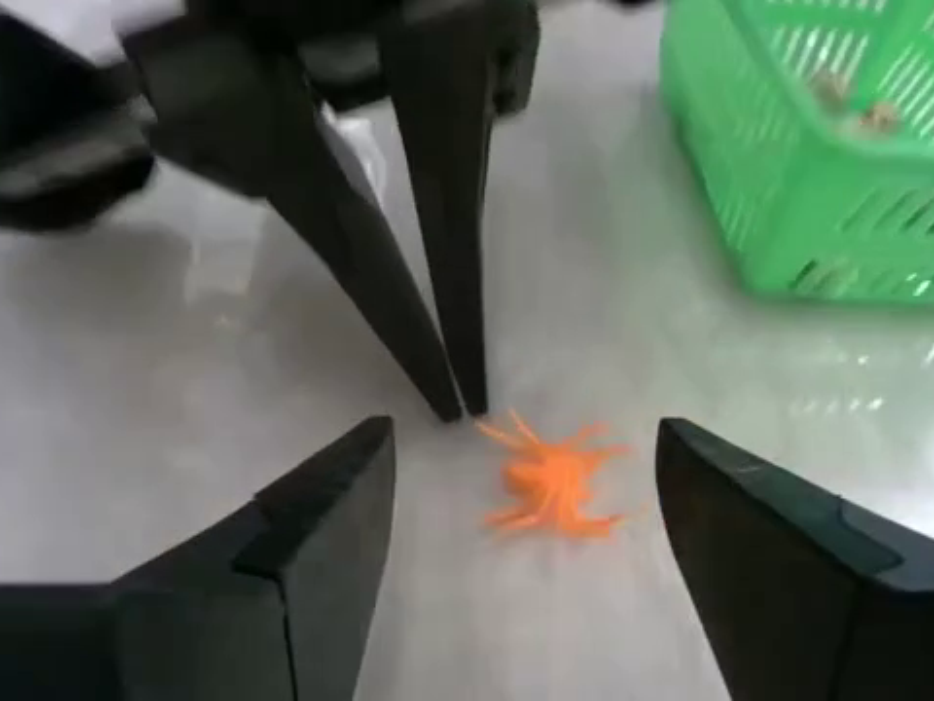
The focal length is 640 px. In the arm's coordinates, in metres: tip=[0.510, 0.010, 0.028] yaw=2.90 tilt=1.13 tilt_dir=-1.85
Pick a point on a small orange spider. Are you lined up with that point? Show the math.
Small orange spider: at (547, 479)
Where the gripper would land, going straight down: (523, 527)
Offset right in the picture ≈ 0.006 m
Offset up in the picture ≈ 0.011 m
Picture right, in the arm's axes = (cos(yaw), sin(yaw)) = (cos(2.90), sin(2.90)) = (-0.971, 0.239)
Picture up, in the arm's axes = (-sin(yaw), cos(yaw)) = (-0.239, -0.971)
Move = offset right × picture right + offset up × picture up = 0.006 × (-0.971, 0.239) + 0.011 × (-0.239, -0.971) = (-0.008, -0.009) m
Target = tip + move = (0.510, 0.010) + (-0.008, -0.009) = (0.502, 0.001) m
Length of the move = √((-0.008)² + (-0.009)²) = 0.012 m
Lined up (within 0.02 m)? 0.012 < 0.02, so yes
